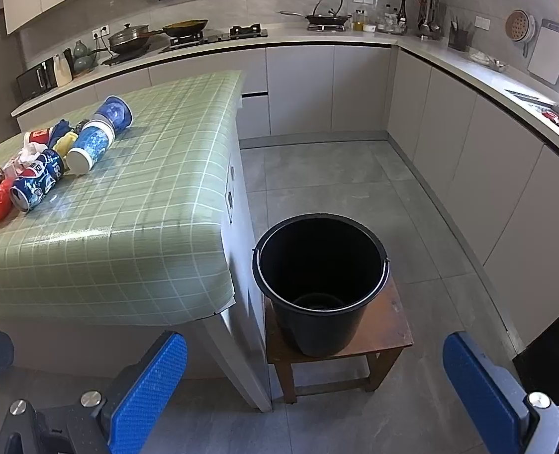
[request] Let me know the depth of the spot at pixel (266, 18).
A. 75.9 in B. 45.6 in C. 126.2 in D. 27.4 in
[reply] A.
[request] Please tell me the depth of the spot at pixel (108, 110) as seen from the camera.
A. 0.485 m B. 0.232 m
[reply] A.
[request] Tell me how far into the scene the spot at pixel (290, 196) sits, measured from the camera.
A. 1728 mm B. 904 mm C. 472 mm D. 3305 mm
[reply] A.
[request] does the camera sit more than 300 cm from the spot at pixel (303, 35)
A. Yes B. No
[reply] B.
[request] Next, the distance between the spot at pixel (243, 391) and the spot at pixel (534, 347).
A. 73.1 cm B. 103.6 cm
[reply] B.
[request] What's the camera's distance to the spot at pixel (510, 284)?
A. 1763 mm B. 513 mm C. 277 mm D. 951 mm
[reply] D.
